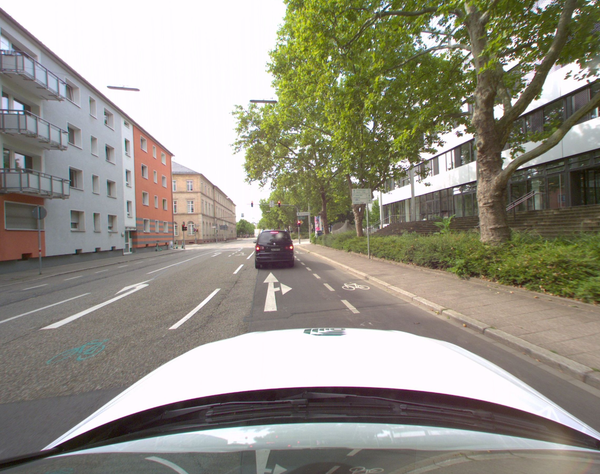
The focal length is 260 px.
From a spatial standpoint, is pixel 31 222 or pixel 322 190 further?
pixel 322 190

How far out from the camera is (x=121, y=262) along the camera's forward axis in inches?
734

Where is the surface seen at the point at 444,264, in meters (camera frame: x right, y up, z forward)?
(4.62, -0.88, 7.80)

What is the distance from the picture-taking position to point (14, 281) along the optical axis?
1177 centimetres

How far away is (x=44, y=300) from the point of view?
7418 mm

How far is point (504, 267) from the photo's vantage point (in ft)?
18.0

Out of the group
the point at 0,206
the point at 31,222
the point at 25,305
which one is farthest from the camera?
the point at 31,222

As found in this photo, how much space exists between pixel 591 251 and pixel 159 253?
29.1 metres

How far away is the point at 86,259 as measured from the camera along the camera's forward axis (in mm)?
19053

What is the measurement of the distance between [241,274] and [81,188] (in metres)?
15.6

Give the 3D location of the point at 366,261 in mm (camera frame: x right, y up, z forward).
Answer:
(3153, -1126, 11737)

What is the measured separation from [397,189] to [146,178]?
99.9 feet

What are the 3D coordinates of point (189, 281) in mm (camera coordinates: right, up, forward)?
(-3713, -1473, 9132)

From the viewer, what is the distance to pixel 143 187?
27366 millimetres

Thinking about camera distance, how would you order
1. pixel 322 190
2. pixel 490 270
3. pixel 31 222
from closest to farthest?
pixel 490 270 < pixel 31 222 < pixel 322 190

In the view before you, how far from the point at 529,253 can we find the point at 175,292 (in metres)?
8.82

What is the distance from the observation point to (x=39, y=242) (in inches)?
515

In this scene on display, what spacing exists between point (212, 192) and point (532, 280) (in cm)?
6473

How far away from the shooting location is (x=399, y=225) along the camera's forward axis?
25.6 meters

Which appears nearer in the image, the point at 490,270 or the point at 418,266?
the point at 490,270

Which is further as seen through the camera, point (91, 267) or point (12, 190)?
point (91, 267)

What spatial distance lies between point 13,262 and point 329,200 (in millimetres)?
22033

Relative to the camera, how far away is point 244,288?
7.33 meters
